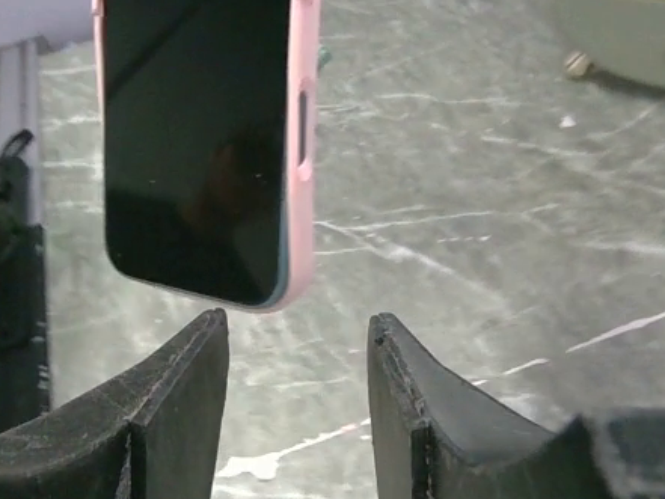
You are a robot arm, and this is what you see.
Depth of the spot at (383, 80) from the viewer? 59.0 cm
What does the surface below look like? It is a grey-green, marble-look surface with white veins.
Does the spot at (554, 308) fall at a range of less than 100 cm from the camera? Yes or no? yes
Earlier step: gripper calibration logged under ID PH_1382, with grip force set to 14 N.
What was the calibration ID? The calibration ID was PH_1382.
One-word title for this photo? Smartphone
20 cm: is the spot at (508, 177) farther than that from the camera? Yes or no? yes
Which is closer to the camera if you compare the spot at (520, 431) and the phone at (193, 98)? the spot at (520, 431)
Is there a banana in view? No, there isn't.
